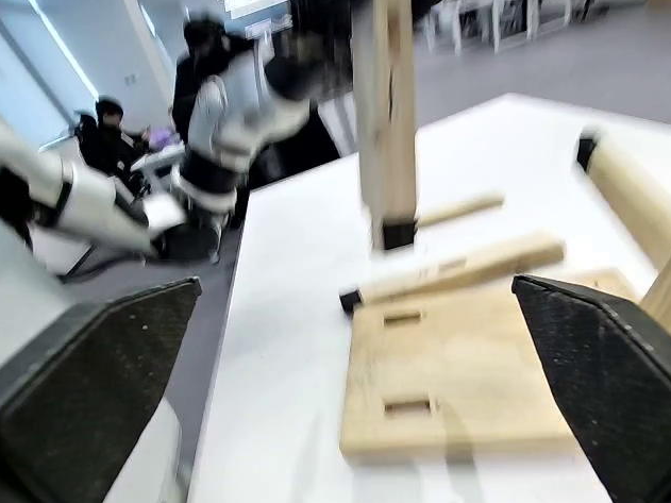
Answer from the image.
camera proximity the point at 577,359 vs the point at 473,478 = point at 577,359
distance from camera to the point at 329,470 (centimetres) = 23.5
the point at 295,120 depth (centimetres) = 28.6
depth excess of the point at 530,244 over the point at 403,348 (centimetres) = 6.1
the point at 66,165 z-depth (centimetres) = 31.8
d(the point at 403,348, the point at 329,470) (centimetres) = 10.8
